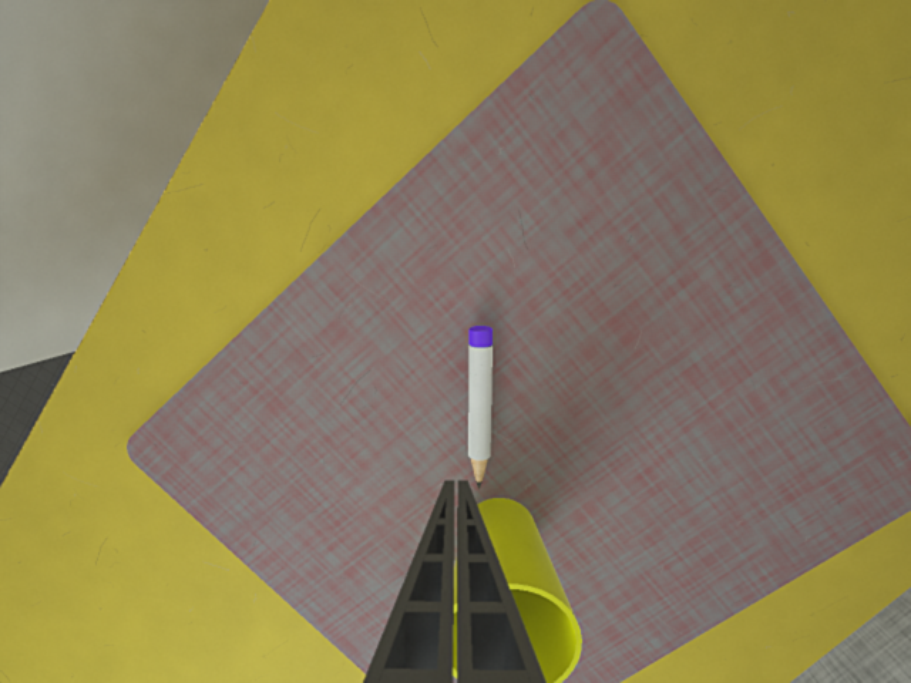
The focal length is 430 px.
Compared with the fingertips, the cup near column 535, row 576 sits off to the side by 4.3 centimeters to the right.
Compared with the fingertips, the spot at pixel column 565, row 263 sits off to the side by 7.0 centimeters to the right.
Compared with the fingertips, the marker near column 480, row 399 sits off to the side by 1.5 centimeters to the right.
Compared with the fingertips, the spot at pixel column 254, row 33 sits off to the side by 12.1 centimeters to the left.
